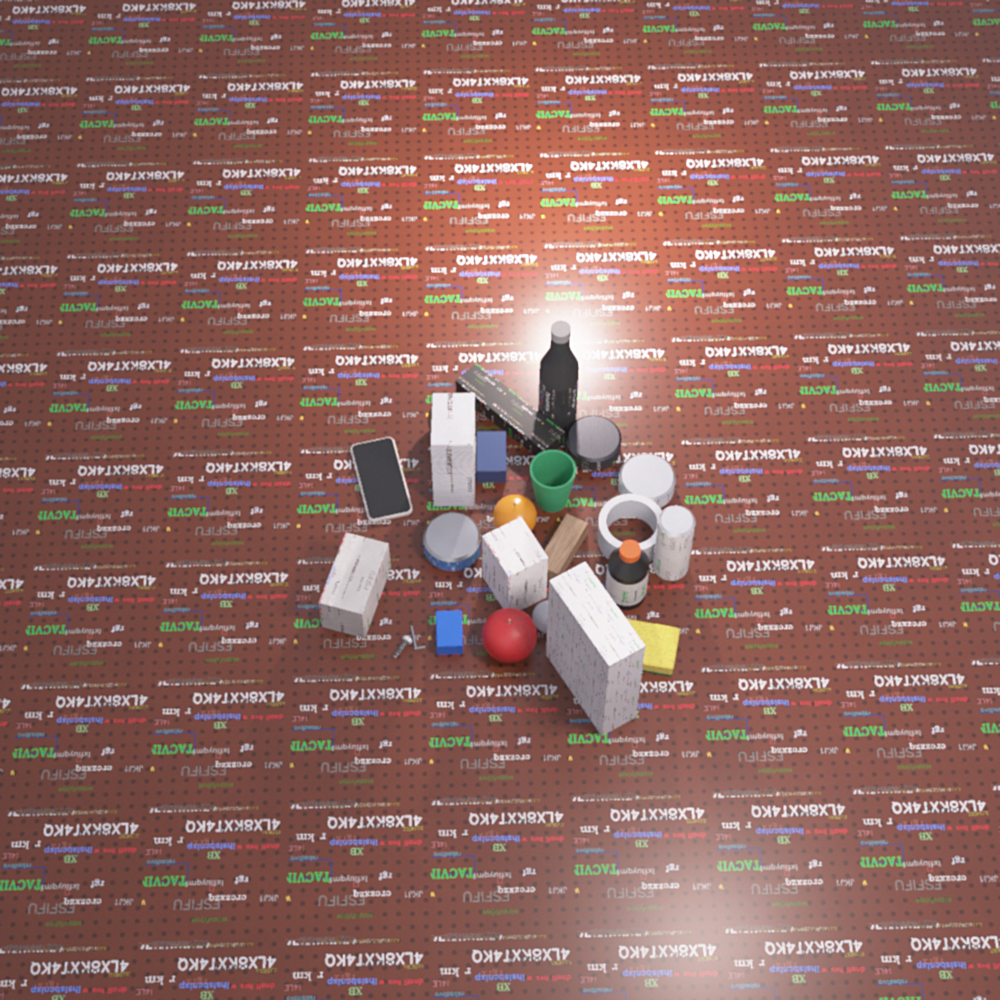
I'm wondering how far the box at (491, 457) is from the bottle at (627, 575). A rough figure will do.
Just about 0.3 m.
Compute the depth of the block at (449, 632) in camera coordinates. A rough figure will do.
That's 2.9 m.
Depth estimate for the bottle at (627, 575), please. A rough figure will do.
Roughly 2.9 m from the viewpoint.
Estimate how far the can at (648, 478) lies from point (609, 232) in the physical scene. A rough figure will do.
Best guess: 0.5 m.
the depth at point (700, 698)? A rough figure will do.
Maybe 2.9 m.
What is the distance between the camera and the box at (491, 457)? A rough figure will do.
I'd estimate 3.1 m.
